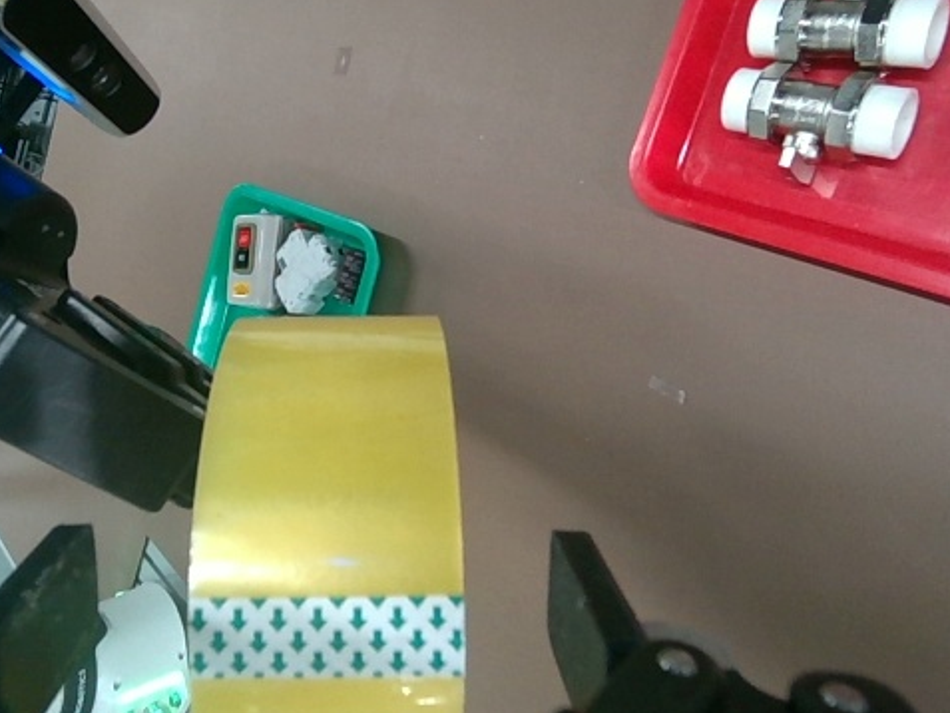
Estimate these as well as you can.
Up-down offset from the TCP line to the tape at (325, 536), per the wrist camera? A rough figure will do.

Up 1 mm.

